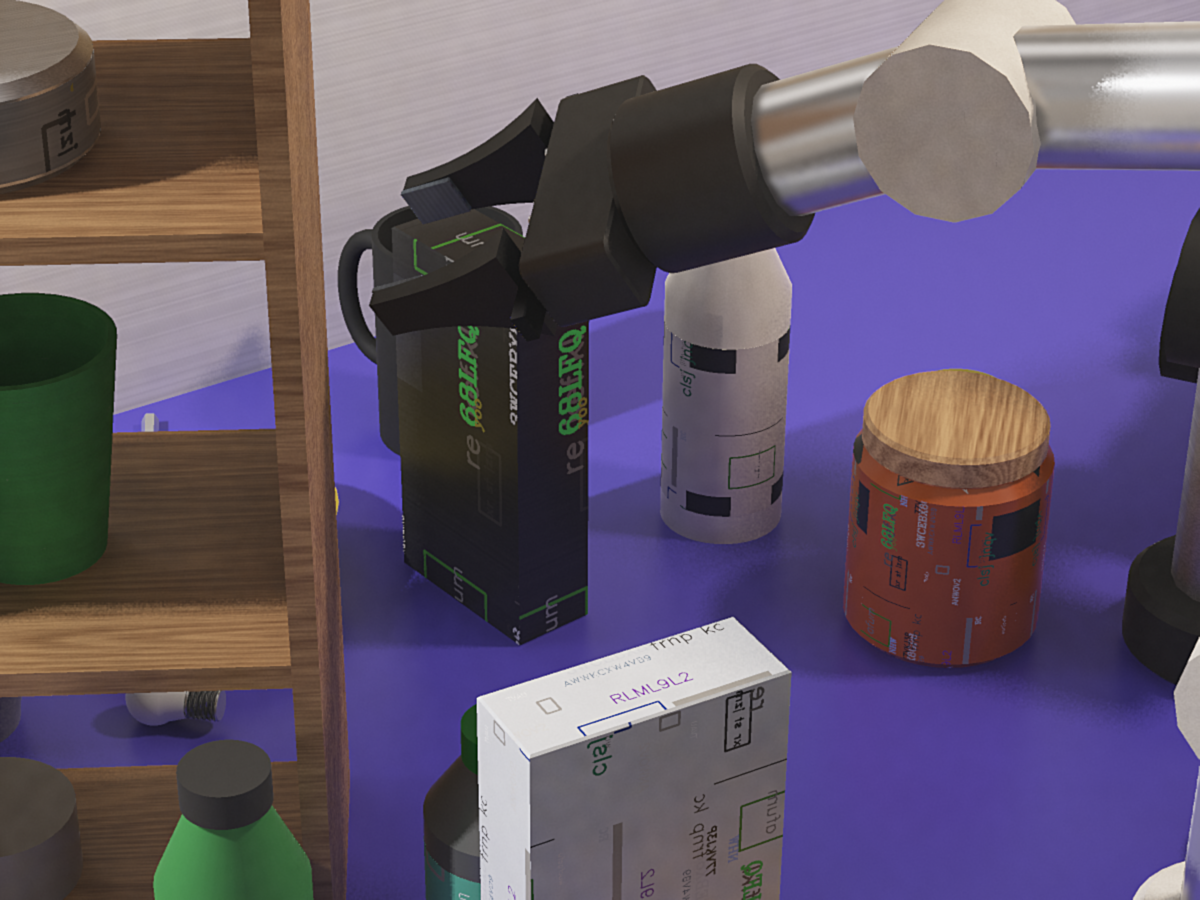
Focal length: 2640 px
Prompt: What's the distance to the bulb located at <176, 706> from the camera position? Tell me briefly.
Response: Somewhere near 1.087 meters.

Prompt: I want to know how far the point at <477, 663> is from the camera. Tell me briefly.
Response: Approximately 1.139 meters.

Prompt: Is the gap between the camera and the point at <789, 190> smaller than 2 meters? (yes/no)
Response: yes

Prompt: Pick the farther one: the point at <640, 862> or the jar located at <948, 518>. Tell me briefly.
Response: The jar located at <948, 518>, it's more distant.

Prompt: Is the bottle located at <725, 398> less than 0.6 meters away from where the picture was taken? (yes/no)
Response: no

